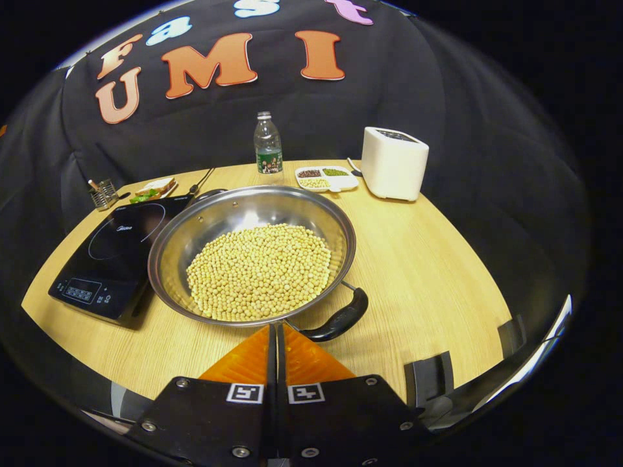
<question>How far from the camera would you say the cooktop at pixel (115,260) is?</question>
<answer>216 mm.</answer>
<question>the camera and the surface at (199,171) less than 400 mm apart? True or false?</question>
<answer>False.</answer>
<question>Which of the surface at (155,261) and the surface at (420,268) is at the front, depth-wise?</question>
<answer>The surface at (155,261).</answer>
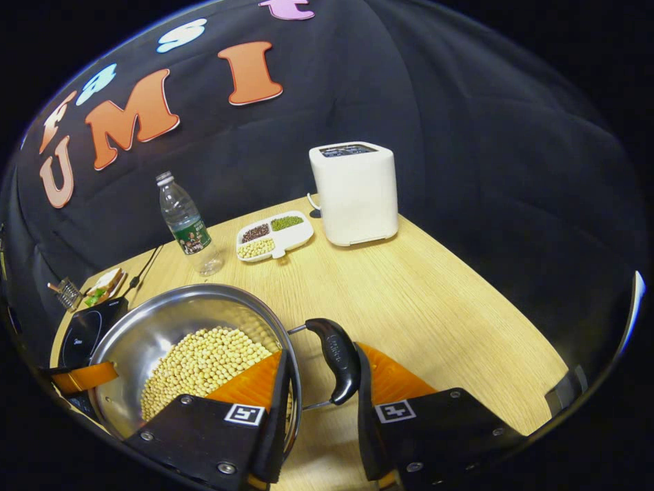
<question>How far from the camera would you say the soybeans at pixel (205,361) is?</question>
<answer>178 mm.</answer>
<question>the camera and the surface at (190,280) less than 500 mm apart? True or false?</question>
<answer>True.</answer>
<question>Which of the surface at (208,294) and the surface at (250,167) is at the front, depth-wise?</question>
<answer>The surface at (208,294).</answer>
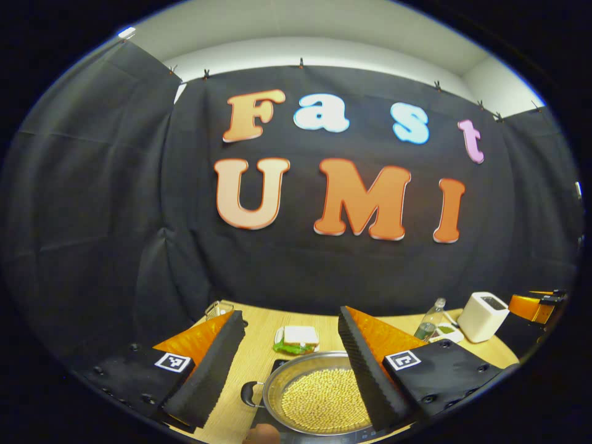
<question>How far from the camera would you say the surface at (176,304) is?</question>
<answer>711 mm.</answer>
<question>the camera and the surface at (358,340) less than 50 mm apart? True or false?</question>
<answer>False.</answer>
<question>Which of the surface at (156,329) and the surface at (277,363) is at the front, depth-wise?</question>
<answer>The surface at (277,363).</answer>
